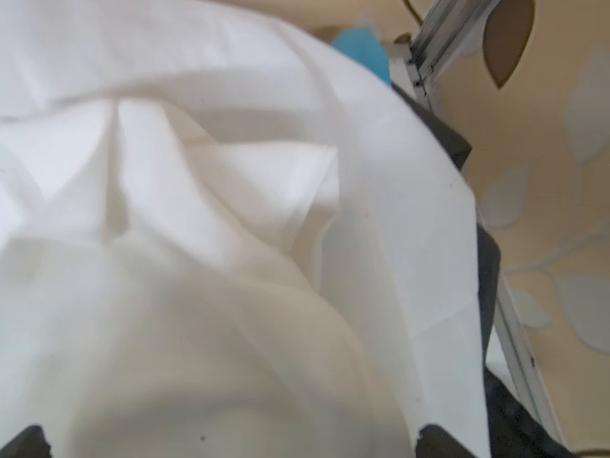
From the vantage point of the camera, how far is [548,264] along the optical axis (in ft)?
1.24

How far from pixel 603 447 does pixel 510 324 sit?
0.11 metres

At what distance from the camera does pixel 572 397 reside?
36.5 centimetres

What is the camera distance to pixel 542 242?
0.38 meters

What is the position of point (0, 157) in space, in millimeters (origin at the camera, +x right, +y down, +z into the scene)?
(-113, -25, 119)

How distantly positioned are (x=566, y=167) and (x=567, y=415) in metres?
0.20

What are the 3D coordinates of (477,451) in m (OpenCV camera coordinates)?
(0.064, 0.080, 0.157)

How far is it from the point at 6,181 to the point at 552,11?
417 millimetres

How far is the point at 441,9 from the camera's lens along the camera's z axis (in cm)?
41.9

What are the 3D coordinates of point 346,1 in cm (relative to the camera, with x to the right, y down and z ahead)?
(3.7, -20.9, 38.4)

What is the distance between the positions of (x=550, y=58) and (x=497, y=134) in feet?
0.23

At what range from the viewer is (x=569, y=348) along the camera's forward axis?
365 mm

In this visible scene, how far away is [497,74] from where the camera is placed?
1.342ft

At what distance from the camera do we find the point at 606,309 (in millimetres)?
337

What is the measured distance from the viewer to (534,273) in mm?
391

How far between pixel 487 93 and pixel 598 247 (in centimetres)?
16.8

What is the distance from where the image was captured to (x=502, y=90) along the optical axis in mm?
406

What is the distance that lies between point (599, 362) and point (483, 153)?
7.78 inches
